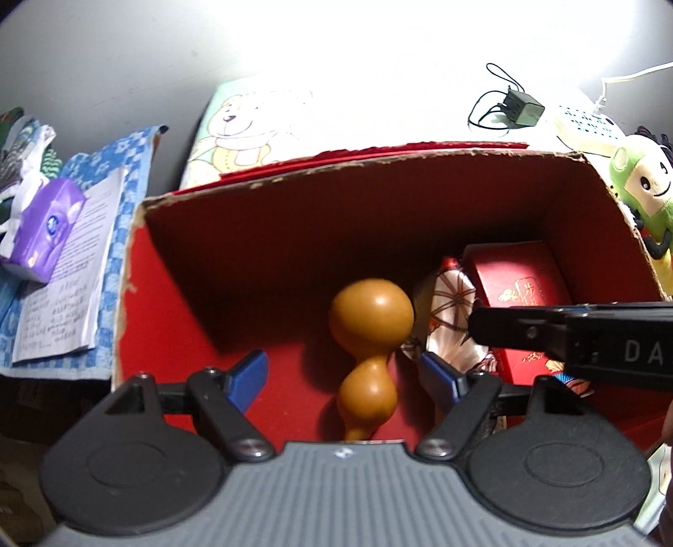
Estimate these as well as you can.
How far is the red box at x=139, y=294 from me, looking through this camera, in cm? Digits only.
13.3
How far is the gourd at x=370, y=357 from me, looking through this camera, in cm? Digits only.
20.0
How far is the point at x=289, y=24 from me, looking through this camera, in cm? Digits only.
38.8
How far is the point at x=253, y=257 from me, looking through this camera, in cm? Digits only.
20.8
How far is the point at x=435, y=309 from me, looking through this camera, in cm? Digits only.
20.5
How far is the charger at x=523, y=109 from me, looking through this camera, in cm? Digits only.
34.3
